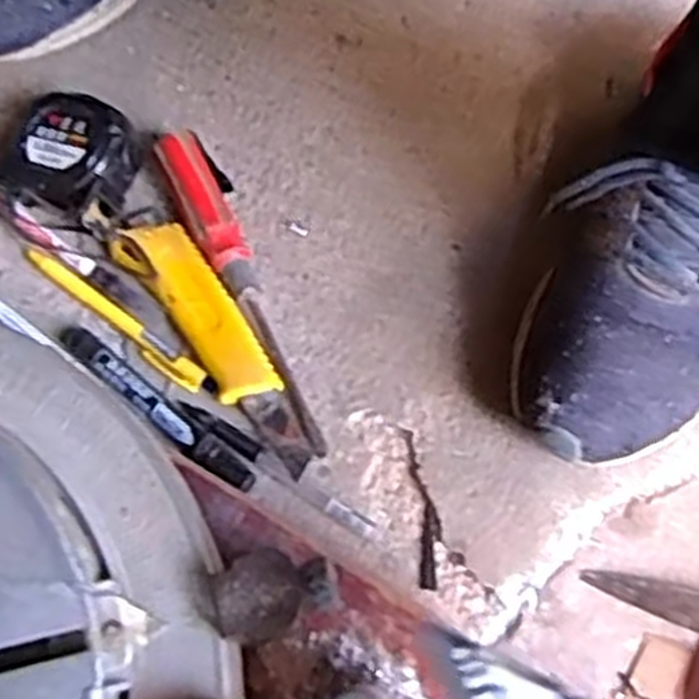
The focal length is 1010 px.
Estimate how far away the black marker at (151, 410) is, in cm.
53.0
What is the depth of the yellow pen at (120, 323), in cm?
55.3
